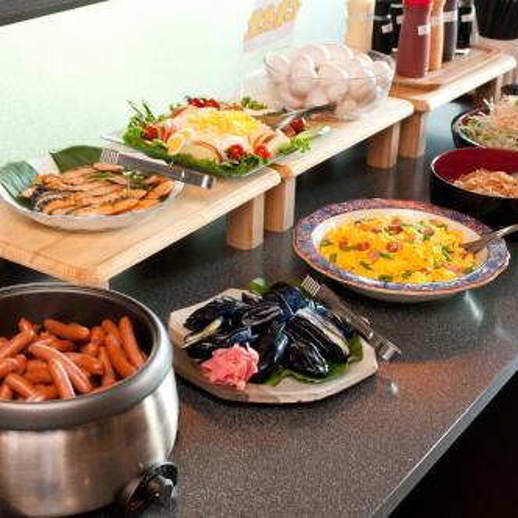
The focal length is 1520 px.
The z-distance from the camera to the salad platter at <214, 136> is 2.2 m.
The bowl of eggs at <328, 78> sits 2.4 m from the camera.
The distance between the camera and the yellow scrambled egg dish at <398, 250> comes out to 2.2 m.
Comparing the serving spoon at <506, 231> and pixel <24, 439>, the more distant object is the serving spoon at <506, 231>.
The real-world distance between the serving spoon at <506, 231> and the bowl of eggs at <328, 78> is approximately 0.4 m.
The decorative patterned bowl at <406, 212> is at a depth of 2.3 m.
